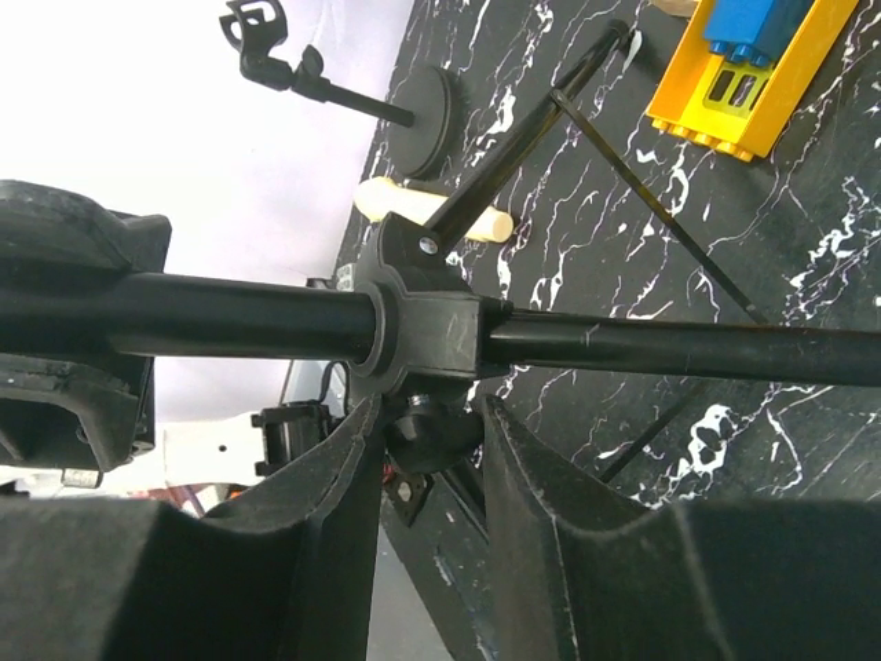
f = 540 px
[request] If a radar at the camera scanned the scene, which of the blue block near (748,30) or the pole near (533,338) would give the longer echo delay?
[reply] the blue block
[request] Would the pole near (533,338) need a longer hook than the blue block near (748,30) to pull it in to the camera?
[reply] no
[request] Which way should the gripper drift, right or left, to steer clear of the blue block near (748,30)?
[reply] left
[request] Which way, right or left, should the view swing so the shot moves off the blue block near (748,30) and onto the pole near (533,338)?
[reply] left
